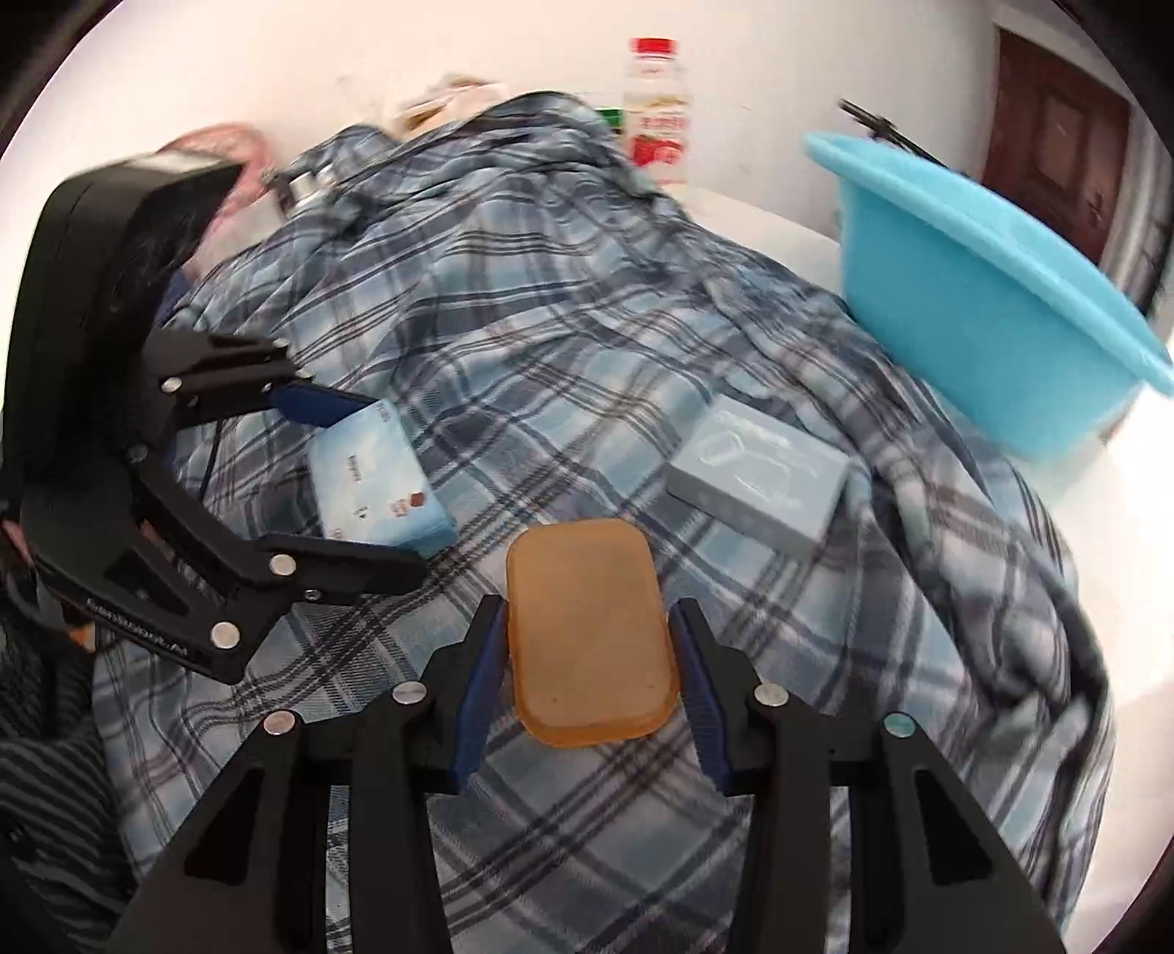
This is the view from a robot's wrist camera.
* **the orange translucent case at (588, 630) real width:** 0.038m
